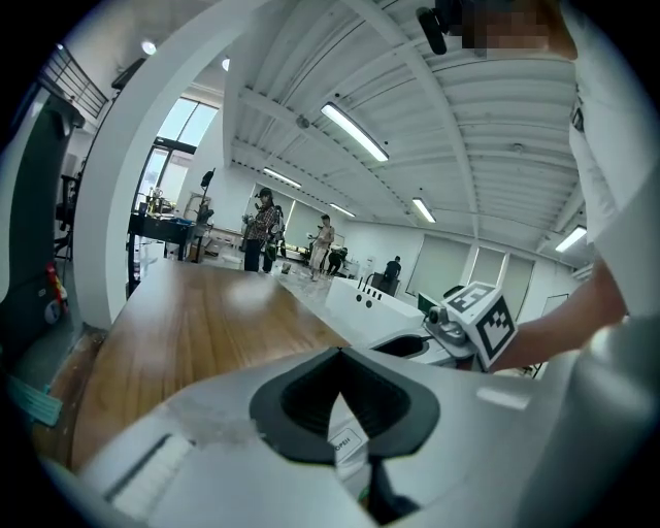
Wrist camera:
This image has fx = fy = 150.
Query: Less than 300 cm between the lens and pixel 429,238? Return a boolean.
Result: false
Query: Can you tell me which is farther away, pixel 292,241 or pixel 300,170?
Result: pixel 292,241
Query: How far is pixel 292,241 away from pixel 413,130, in centimeters?
Result: 407 cm
Query: What depth does the camera see pixel 413,130 at, in centimeters?
Result: 156 cm
Query: What's the distance between pixel 328,131 and pixel 429,238, in centimeters?
Result: 393 cm
Query: Compute the depth of pixel 291,209 in camera coordinates. (Unit: centimeters)
Result: 467 cm
Query: Depth estimate for pixel 312,145, please. (Unit: centimeters)
Result: 261 cm
